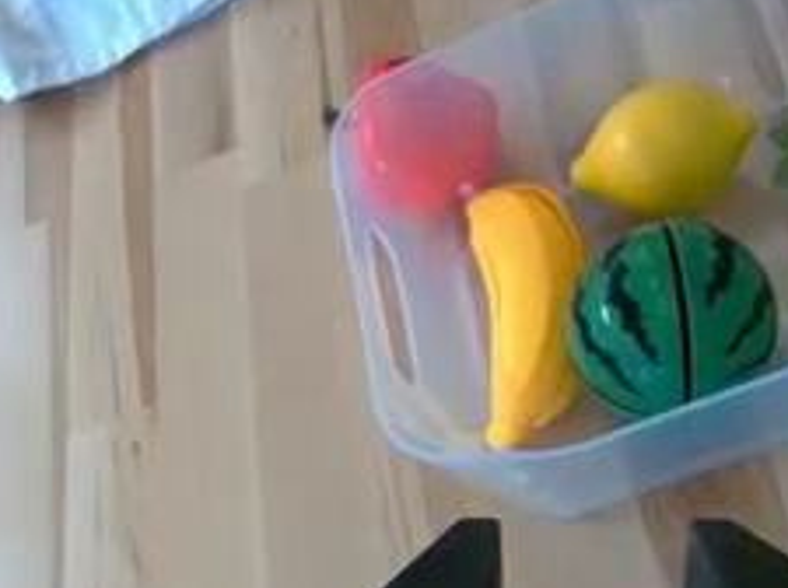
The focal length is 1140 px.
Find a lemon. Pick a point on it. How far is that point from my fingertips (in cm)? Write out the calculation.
Where the fingertips would meet: at (615, 580), depth: about 11.0 cm
Lemon: at (667, 148), depth: about 35.8 cm
Ahead = object depth - fingertip depth = 35.8 - 11.0 = 24.8 cm
Right of the fingertips: about 3.9 cm
Down from the fingertips: about -9.3 cm
Total distance = sqrt(ahead^2 + right^2 + down^2) = sqrt(24.8^2 + 3.9^2 + (-9.3)^2) = 26.8 cm
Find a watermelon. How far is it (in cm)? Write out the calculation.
Pixel: (670, 320)
Opposite edges: (575, 349), (765, 276)
Size in the image = sqrt((765 - 575)^2 + (349 - 276)^2) = 204 px
Actual size: about 5.9 cm
Distance from the camera = focal length * actual size / size in the image = 1140 * 5.9 / 204 = 33.0 cm
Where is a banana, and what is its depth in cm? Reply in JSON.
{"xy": [520, 355], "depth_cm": 34.9}
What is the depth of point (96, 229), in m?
0.505
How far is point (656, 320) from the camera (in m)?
0.327
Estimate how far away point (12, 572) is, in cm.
43.9
